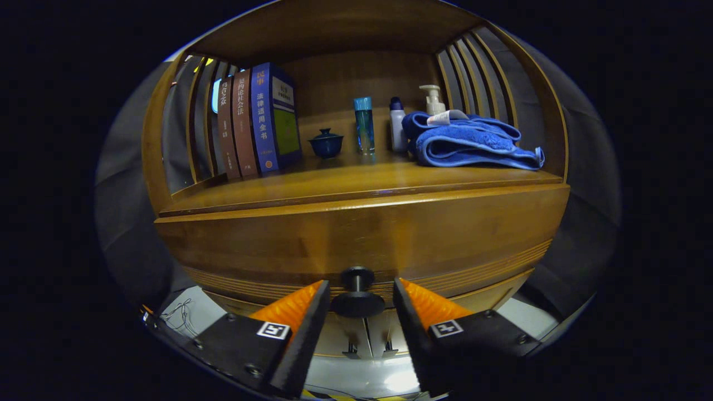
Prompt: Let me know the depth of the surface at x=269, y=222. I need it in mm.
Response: I'd estimate 114mm.

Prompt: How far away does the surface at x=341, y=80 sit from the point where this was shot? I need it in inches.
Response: Around 14.4in.

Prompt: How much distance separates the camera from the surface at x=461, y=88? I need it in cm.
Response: About 27.5cm.

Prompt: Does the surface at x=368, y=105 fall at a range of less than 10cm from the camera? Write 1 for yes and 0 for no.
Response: 0

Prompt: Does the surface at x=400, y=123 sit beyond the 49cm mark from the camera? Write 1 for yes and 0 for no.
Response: 0

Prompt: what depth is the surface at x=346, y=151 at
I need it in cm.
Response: It's 45.6cm away.

